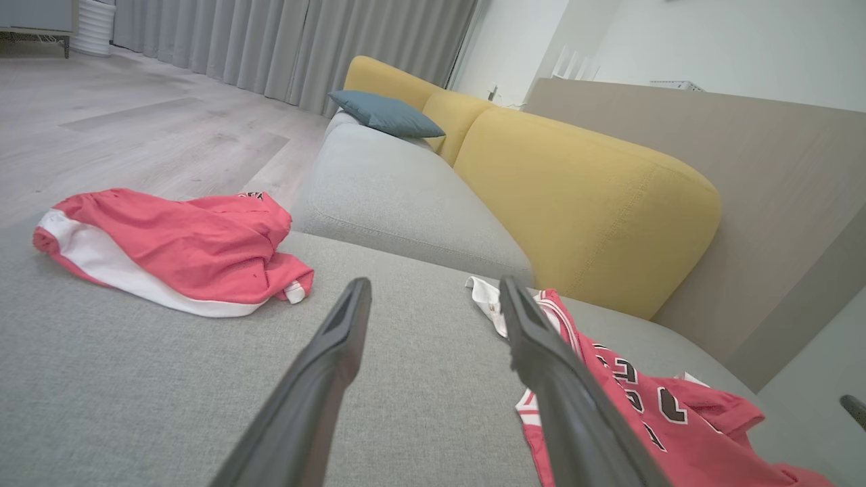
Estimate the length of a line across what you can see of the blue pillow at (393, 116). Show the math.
Real size ≈ 65.3 cm
Opposite edges: (329, 94), (445, 135)
Size in the image = √((445 − 329)² + (135 − 94)²) = 123 px
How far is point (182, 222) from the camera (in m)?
0.299
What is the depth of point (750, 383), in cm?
76.7
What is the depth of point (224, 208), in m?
0.345
